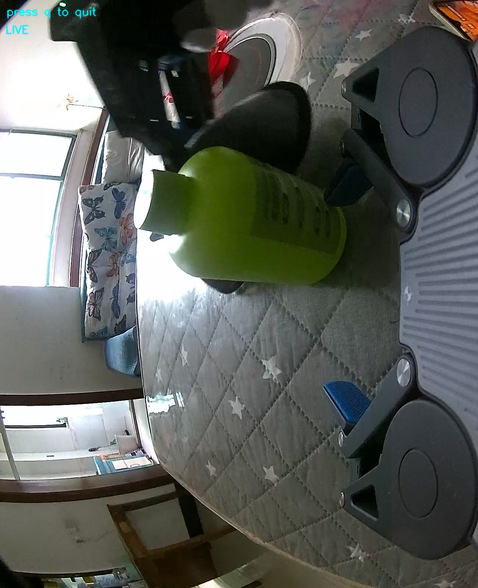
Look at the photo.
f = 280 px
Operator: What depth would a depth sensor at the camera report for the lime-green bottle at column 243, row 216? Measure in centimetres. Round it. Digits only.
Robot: 11
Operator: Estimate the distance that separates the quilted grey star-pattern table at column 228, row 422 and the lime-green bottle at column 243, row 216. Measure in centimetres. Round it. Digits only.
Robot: 23
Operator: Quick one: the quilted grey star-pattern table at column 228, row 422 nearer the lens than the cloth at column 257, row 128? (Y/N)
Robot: N.
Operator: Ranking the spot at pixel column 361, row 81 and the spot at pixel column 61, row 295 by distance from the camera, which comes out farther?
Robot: spot at pixel column 61, row 295
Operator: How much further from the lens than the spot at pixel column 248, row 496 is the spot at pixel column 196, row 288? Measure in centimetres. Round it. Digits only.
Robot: 8
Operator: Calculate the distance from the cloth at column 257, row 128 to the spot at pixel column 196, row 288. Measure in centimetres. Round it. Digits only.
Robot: 21
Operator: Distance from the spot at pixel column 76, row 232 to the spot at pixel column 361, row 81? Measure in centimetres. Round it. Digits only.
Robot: 255
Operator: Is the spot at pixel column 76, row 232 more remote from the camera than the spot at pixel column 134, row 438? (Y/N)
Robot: N.
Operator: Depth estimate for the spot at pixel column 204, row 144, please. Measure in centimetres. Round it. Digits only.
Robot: 14
